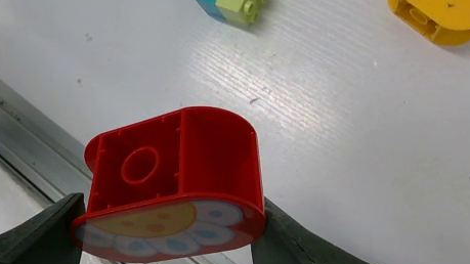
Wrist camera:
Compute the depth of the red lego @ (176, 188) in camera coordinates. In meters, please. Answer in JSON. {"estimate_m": 0.12}
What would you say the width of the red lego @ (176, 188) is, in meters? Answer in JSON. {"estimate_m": 0.05}
